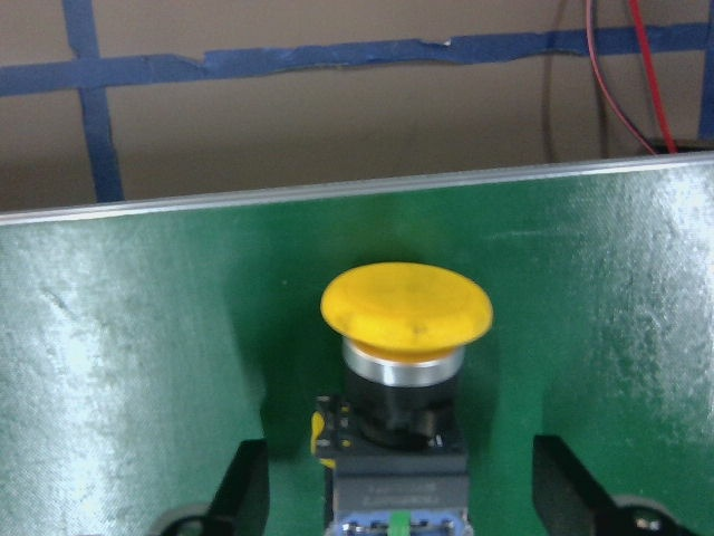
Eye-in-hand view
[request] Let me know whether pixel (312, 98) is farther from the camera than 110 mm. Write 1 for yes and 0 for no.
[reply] 1
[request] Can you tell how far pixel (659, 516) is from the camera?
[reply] Roughly 104 mm from the viewpoint.
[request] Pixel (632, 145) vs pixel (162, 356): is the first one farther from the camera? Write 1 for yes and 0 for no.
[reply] 1
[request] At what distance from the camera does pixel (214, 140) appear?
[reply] I'd say 195 mm.
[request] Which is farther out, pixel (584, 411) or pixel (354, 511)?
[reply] Pixel (584, 411) sits farther back.
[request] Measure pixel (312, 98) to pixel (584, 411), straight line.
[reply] Close to 141 mm.
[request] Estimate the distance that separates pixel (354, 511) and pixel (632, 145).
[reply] I'd say 174 mm.
